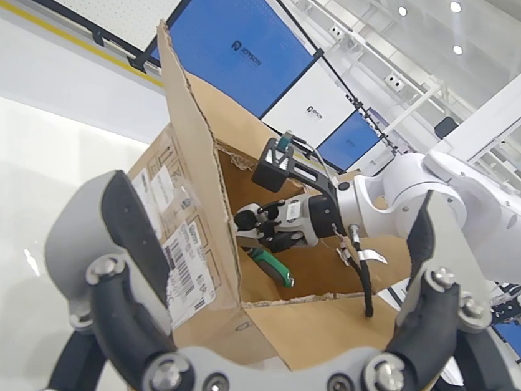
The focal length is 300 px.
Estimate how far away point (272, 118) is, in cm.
350.1
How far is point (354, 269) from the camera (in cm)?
47.1
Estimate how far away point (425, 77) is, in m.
7.049
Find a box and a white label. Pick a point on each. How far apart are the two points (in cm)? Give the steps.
Box: pixel (192, 174), depth ≈ 27.9 cm
White label: pixel (189, 287), depth ≈ 25.4 cm
Gap across the image ≈ 9.7 cm
Depth gap = 27.9 − 25.4 = 2.5 cm
Straight-line distance = √(gap across the image² + depth gap²) = √(9.7² + 2.5²) = 10.0 cm
